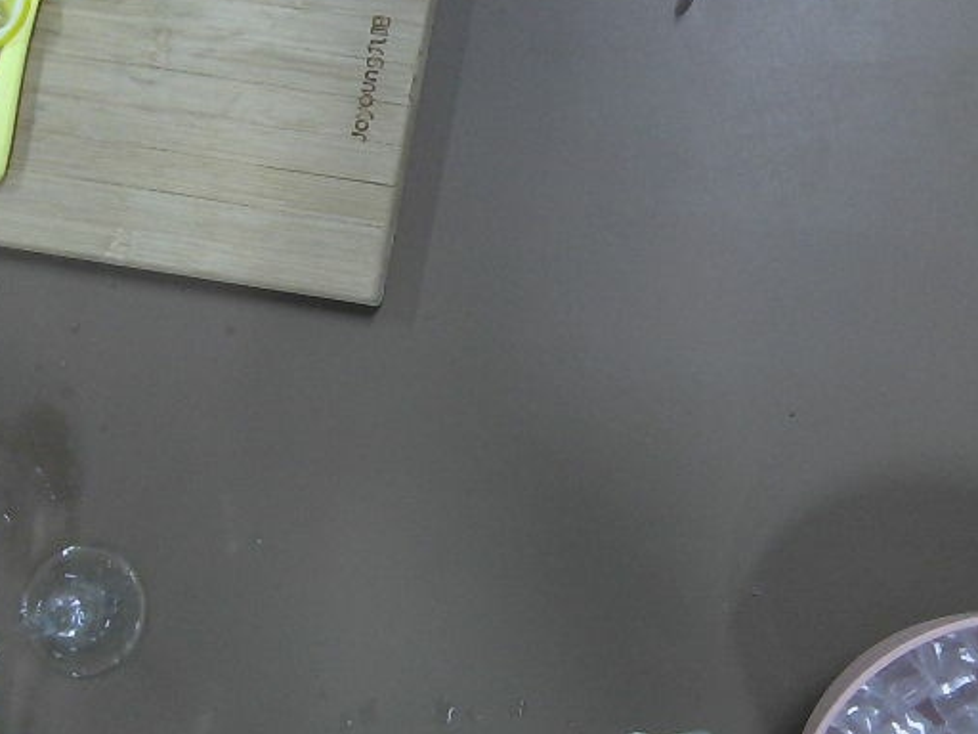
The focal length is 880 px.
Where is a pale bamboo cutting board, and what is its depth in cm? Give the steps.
Pixel: (199, 138)
Edges: (37, 31), (416, 94)
Size in the image = sqrt((416 - 37)^2 + (94 - 31)^2) = 384 px
True size: about 21.9 cm
Depth = focal length * true size / size in the image = 880 * 21.9 / 384 = 50.2 cm
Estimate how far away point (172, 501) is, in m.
0.480
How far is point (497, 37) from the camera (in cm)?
49.4
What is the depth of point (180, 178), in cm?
48.0
